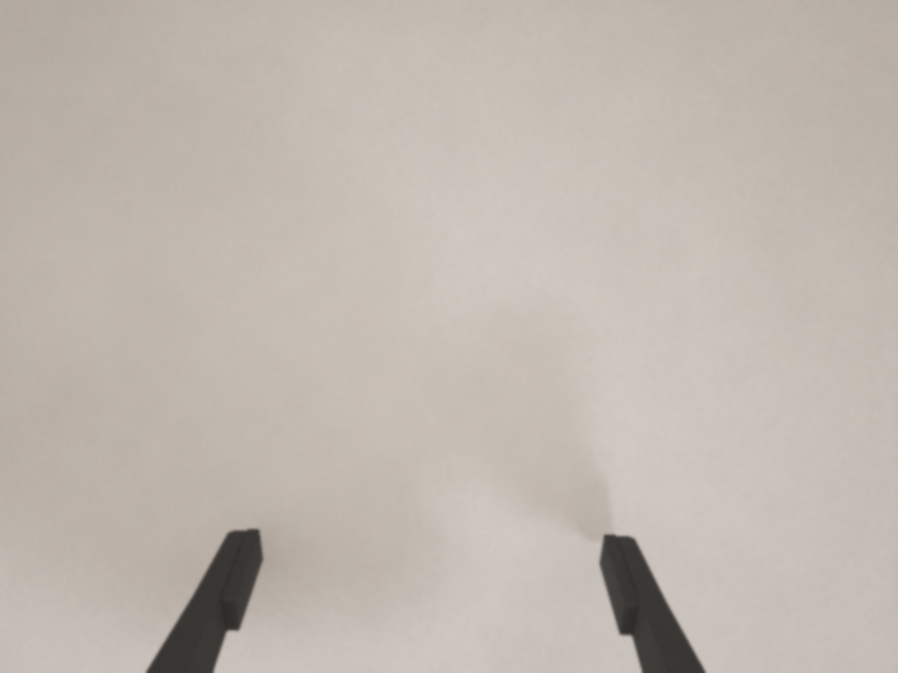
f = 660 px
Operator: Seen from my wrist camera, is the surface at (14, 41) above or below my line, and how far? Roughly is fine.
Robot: The up/down move of the end effector in its own frame that lines it up with the surface at (14, 41) is 3 inches up.
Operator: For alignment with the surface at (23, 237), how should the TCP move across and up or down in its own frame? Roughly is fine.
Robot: For the TCP to aim directly at the surface at (23, 237), the required in-plane correction is 3 inches to the left and 2 inches up.
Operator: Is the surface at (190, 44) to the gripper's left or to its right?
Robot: To bring the tool in line with the surface at (190, 44), nudge it left.
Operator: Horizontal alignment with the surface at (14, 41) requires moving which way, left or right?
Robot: To center on the surface at (14, 41), the arm must translate left.
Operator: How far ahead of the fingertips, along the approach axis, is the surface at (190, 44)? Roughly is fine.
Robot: The gripper's remaining advance to be level with the surface at (190, 44) is 2 inches.
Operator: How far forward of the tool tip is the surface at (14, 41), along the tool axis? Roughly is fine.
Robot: In the pointing direction, the distance still to close between the jaws and the surface at (14, 41) is 2 inches.
